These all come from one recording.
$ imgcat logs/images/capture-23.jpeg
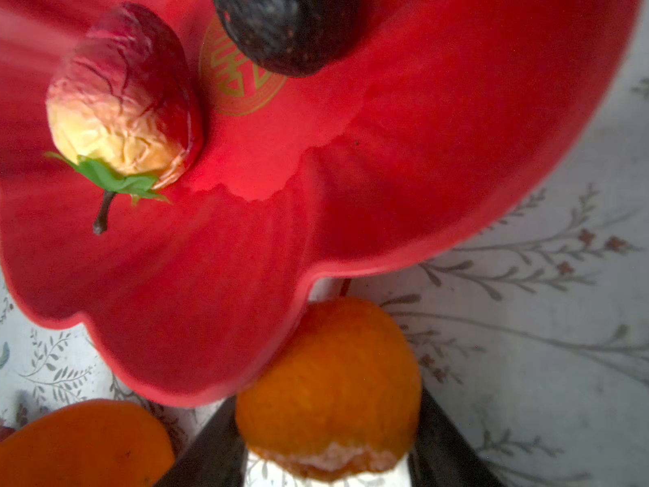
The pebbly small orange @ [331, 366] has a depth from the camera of 66 mm.
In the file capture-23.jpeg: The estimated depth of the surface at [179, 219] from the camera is 131 mm.
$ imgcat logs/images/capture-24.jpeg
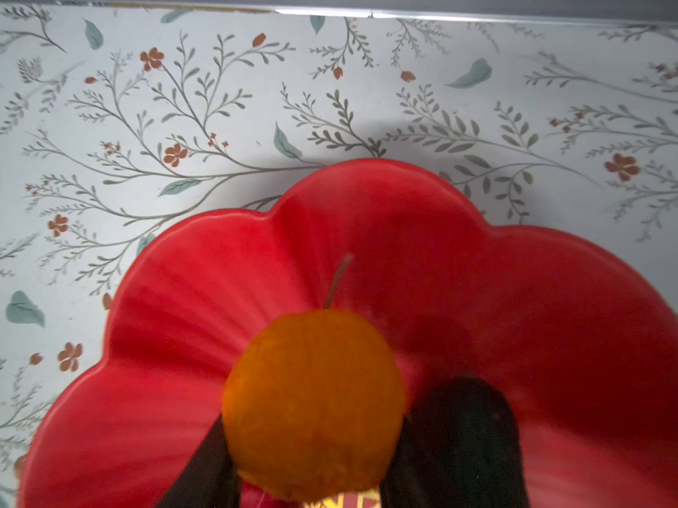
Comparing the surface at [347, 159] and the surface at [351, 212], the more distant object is the surface at [347, 159].
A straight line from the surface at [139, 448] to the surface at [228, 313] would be 69 mm long.
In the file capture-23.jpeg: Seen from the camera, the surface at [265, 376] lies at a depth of 67 mm.
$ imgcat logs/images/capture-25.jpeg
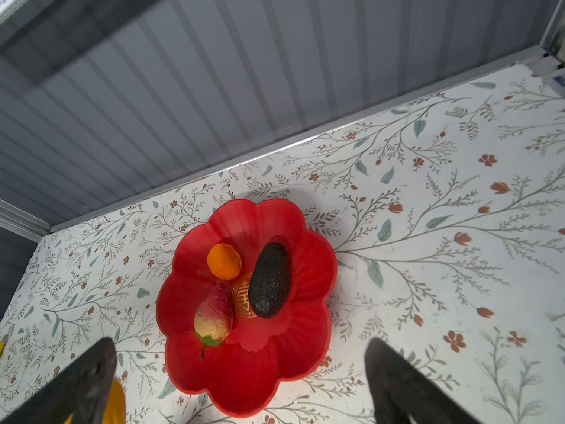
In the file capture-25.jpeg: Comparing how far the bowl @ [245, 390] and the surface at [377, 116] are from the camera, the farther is the surface at [377, 116].
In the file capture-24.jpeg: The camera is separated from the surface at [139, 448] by 126 mm.
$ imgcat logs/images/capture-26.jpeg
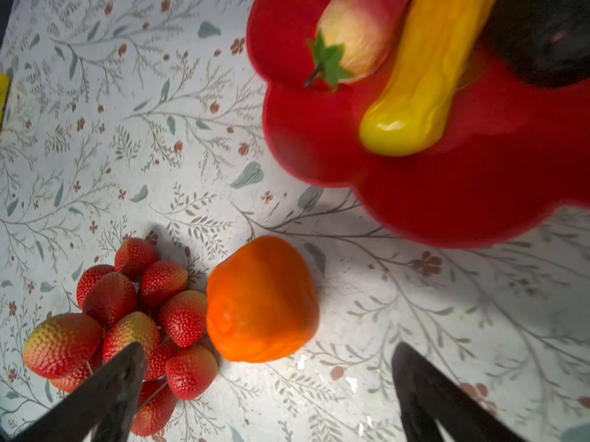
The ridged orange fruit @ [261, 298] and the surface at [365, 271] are 85 mm apart.
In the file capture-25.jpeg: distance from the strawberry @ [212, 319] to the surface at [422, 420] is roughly 270 mm
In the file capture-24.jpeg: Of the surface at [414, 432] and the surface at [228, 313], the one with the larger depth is the surface at [228, 313].
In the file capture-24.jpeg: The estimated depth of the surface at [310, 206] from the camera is 121 mm.
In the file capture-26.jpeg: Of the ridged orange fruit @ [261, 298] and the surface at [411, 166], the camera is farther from the surface at [411, 166].
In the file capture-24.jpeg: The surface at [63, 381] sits 157 mm from the camera.
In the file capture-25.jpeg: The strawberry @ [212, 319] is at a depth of 304 mm.
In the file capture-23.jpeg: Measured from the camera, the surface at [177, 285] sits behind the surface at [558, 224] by 23 mm.
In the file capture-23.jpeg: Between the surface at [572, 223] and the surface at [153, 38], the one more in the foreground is the surface at [572, 223].
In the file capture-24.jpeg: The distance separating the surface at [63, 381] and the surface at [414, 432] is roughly 201 mm.
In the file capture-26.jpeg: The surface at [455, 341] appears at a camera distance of 166 mm.
